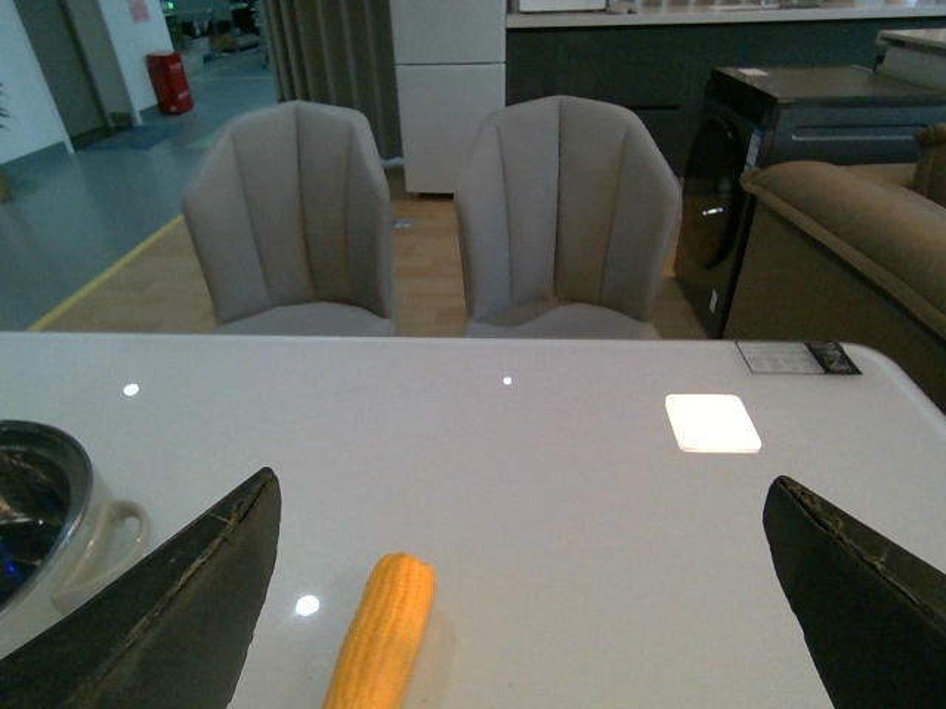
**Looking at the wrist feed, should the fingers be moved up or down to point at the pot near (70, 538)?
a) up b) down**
b)

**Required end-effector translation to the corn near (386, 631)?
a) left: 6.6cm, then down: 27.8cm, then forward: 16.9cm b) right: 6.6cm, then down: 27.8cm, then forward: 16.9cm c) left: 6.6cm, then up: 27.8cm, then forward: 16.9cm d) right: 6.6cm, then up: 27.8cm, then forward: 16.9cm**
a)

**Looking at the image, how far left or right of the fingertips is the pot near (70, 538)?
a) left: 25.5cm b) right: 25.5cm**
a)

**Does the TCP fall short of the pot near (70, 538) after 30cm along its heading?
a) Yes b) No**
b)

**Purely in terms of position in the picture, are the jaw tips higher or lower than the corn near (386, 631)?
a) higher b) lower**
a)

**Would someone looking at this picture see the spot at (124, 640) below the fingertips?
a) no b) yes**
b)

